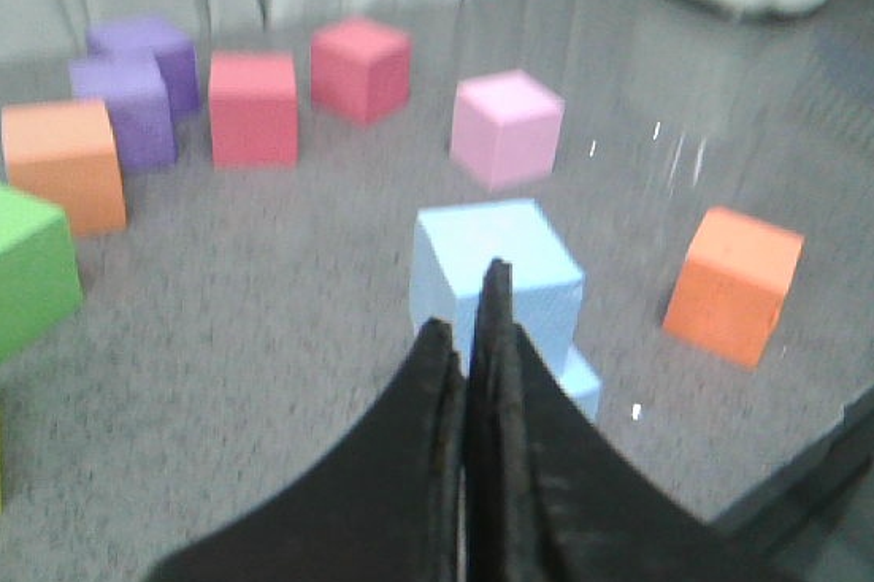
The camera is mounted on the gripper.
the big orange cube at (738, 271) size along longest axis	8.6 cm.
